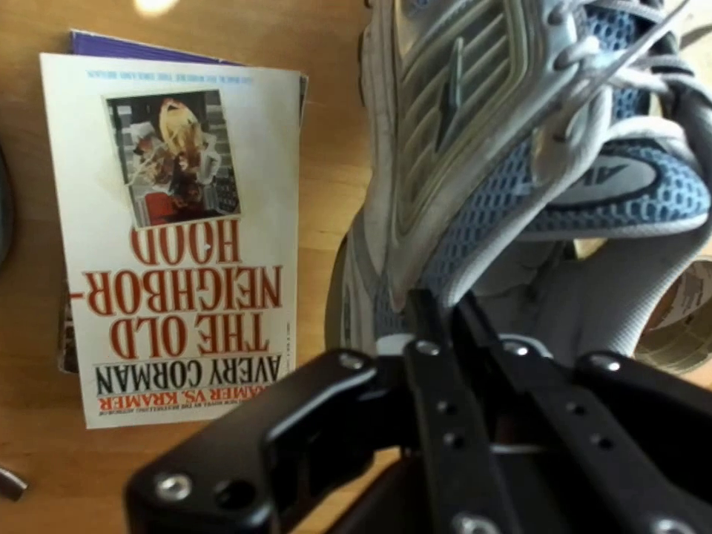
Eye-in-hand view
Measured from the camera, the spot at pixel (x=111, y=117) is 22.7 centimeters away.
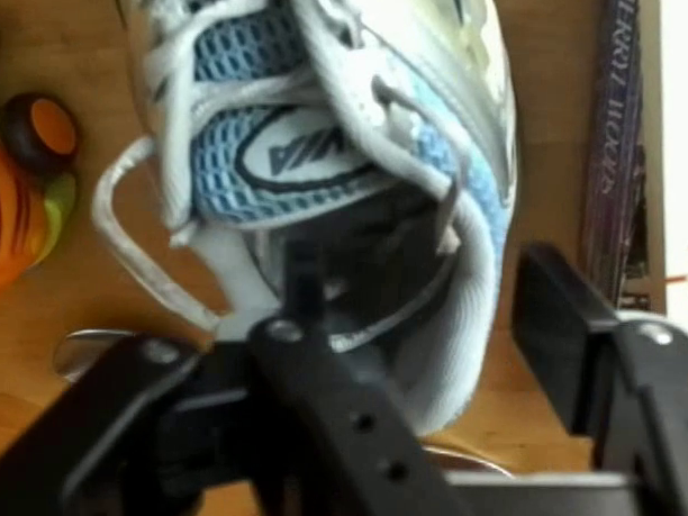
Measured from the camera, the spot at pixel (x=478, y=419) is 35.4 centimeters away.
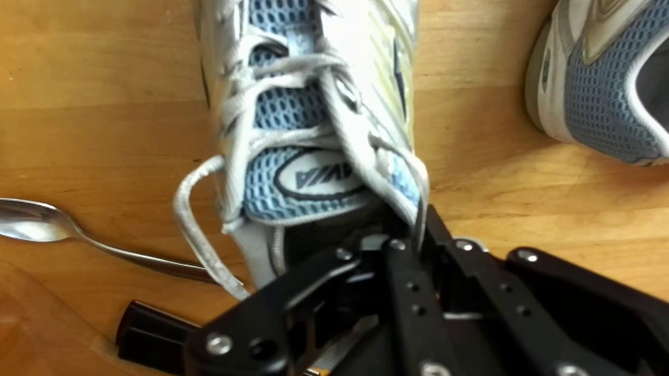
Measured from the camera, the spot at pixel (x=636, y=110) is 19.8 centimeters away.
